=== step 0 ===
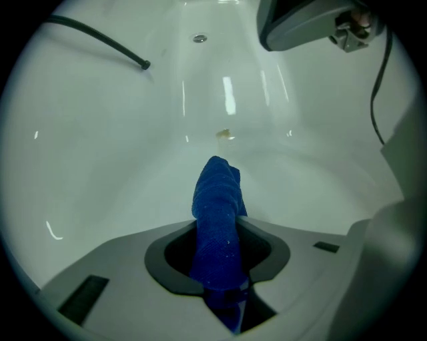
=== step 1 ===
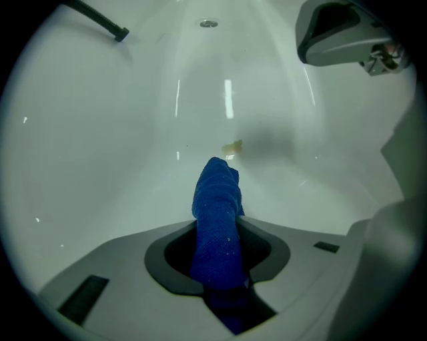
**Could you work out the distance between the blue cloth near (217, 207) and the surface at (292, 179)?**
~0.248m

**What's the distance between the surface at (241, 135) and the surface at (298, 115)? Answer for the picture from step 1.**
~0.186m

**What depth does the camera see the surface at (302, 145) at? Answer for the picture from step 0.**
~0.295m

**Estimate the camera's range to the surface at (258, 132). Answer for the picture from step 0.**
~0.333m

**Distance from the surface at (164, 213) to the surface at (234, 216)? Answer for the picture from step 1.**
~0.136m

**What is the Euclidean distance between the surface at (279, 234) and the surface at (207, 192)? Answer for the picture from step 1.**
~0.075m

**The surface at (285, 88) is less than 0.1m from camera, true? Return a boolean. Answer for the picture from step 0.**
false

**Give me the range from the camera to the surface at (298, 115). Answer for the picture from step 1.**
~0.219m

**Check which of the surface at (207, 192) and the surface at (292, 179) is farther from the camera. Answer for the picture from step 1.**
the surface at (292, 179)

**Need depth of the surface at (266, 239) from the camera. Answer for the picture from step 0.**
~0.061m

